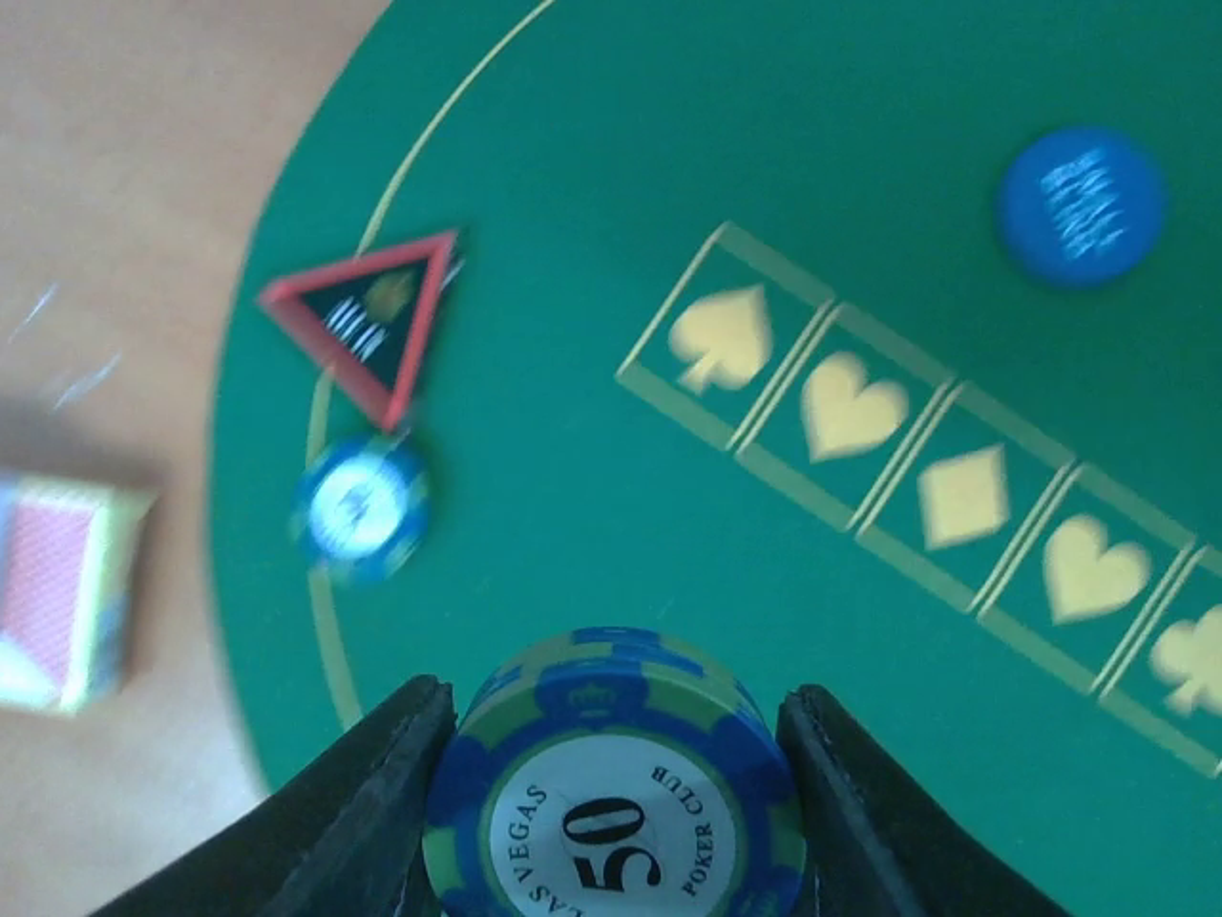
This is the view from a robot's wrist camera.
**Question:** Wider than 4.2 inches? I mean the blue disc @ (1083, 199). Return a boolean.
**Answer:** False

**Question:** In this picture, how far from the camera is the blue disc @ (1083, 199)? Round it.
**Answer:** 9 inches

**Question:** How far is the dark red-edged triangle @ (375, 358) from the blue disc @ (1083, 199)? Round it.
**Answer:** 9 inches

